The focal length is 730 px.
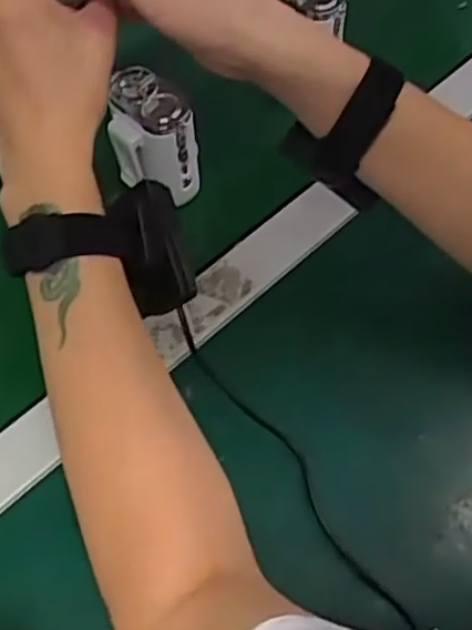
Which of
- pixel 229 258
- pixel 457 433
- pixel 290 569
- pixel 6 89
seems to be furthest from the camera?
pixel 229 258

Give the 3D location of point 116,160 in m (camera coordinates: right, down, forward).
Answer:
(-0.087, -0.113, 0.526)

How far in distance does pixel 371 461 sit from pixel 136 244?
0.19 meters

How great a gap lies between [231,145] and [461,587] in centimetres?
36.6

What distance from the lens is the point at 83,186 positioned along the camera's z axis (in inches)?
14.76

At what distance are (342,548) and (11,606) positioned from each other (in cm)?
18.3

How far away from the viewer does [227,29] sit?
36.3 cm

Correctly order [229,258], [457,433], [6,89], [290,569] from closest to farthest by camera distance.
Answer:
[6,89] < [290,569] < [457,433] < [229,258]

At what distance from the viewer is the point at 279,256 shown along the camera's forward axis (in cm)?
50.8

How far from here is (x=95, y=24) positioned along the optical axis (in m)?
0.36

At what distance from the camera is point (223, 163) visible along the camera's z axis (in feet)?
1.96

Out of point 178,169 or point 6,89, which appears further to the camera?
point 178,169

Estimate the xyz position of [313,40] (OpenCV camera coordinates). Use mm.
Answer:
(40, -142, 377)

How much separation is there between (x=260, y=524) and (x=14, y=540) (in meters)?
0.14

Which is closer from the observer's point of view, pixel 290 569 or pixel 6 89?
pixel 6 89

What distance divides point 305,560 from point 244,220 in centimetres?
31.2

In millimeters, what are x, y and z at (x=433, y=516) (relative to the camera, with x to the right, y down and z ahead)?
(111, 113, 420)

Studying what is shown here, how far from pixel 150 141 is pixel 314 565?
0.29m

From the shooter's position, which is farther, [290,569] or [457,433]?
[457,433]

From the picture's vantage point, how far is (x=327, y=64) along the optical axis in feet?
1.25

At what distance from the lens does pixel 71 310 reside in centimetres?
35.0

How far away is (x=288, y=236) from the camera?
518 millimetres

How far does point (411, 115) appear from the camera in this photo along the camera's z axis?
0.39 m
